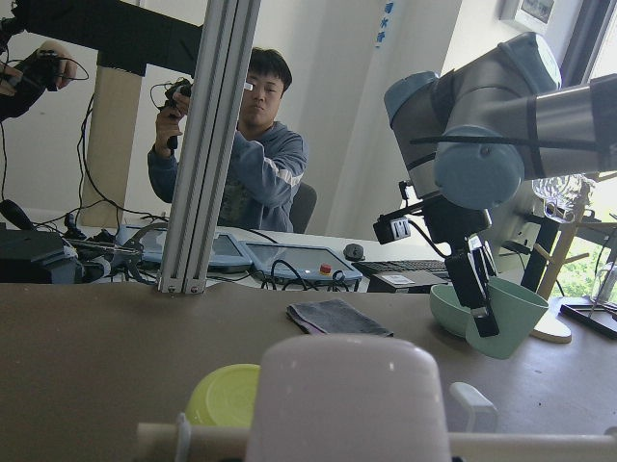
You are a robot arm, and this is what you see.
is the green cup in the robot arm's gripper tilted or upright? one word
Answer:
tilted
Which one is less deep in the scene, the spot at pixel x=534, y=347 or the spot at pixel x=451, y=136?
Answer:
spot at pixel x=451, y=136
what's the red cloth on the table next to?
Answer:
the cloth is grey, not red
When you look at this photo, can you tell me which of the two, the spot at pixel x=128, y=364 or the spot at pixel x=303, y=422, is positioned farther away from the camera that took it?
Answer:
spot at pixel x=128, y=364
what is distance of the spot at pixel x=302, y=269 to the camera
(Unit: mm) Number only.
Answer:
1133
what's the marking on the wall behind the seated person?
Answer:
There are blue characters running vertically down the white wall.
